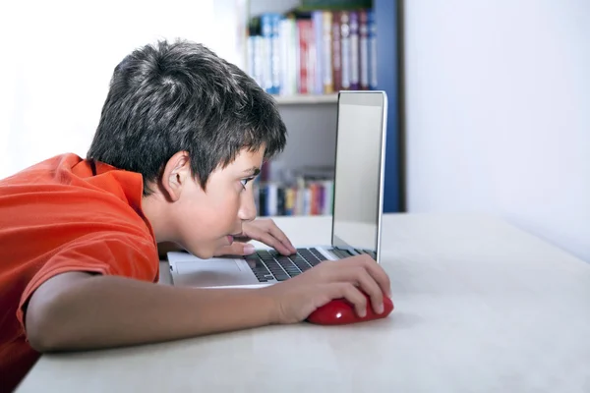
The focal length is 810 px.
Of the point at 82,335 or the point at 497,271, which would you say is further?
the point at 497,271

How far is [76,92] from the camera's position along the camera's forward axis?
8.82 feet

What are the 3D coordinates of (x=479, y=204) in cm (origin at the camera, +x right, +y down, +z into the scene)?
(41, 2, 180)

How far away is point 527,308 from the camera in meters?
0.91

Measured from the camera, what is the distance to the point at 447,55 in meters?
2.08

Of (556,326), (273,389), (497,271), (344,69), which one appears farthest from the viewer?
(344,69)

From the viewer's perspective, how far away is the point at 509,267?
1.13m

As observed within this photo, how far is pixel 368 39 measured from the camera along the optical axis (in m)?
2.59

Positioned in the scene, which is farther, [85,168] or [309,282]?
[85,168]

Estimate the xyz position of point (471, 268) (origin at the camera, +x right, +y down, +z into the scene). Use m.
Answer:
(0.25, 0.10, 1.13)

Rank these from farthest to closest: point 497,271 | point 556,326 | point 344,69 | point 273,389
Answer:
point 344,69
point 497,271
point 556,326
point 273,389

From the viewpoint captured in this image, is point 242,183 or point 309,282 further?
point 242,183

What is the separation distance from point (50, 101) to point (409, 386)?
2.27m

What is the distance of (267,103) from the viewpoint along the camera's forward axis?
1.19 meters

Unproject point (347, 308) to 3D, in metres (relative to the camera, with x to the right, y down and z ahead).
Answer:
(0.05, 0.12, 0.83)

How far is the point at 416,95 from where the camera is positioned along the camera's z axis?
2406mm

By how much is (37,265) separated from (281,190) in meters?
1.77

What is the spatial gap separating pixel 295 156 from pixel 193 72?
5.70ft

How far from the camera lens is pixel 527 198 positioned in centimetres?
149

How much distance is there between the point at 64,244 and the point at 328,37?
1820mm

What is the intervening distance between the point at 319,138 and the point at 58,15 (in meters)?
0.97

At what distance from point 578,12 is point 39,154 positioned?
6.34 ft

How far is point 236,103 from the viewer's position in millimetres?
1146
